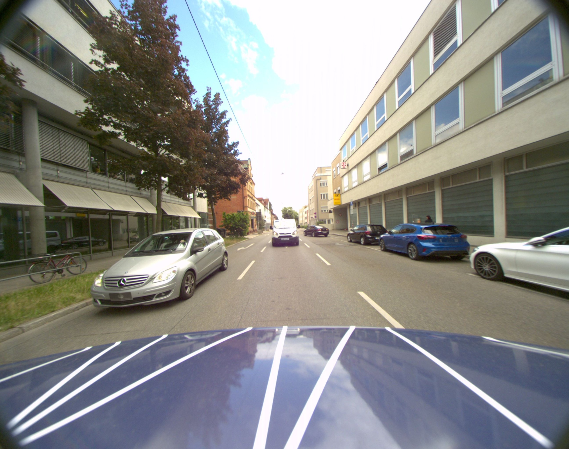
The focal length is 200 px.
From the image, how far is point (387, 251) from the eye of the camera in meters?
9.93

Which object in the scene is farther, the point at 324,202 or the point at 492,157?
the point at 324,202

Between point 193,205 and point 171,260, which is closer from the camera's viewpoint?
point 171,260

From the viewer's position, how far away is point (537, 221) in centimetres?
764

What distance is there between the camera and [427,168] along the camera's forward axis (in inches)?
458

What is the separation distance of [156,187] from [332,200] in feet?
96.6

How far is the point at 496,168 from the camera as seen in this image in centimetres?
879

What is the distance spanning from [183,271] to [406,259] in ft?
28.0

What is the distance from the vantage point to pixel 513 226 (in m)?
8.36

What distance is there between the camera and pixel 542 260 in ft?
12.5

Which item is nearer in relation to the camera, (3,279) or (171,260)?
(171,260)

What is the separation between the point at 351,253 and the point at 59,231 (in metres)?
21.7

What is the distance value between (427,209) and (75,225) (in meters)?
27.0

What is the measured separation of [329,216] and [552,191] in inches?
1407

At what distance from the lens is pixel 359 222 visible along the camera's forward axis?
25.4 m

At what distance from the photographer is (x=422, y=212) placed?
13.8 metres

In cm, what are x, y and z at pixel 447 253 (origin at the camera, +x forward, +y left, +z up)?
(692, -561, -93)

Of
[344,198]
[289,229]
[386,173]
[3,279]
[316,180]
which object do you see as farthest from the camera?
[316,180]

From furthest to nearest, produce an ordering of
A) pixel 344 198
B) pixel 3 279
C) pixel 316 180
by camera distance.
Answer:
pixel 316 180 → pixel 344 198 → pixel 3 279

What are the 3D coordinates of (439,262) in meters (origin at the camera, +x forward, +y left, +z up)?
(7.93, -6.12, -1.41)

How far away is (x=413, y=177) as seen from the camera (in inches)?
512

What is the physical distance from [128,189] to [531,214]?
70.5 ft

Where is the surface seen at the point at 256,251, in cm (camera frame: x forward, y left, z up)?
(1312, 193, -162)
